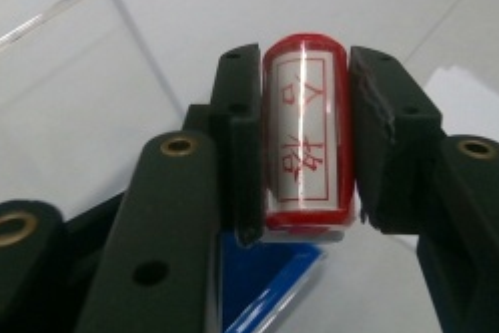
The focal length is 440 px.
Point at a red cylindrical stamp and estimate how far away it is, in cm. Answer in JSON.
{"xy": [305, 69], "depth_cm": 10.6}
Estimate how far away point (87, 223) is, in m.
0.074
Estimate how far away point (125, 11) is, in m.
0.274
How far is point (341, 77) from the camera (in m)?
0.109
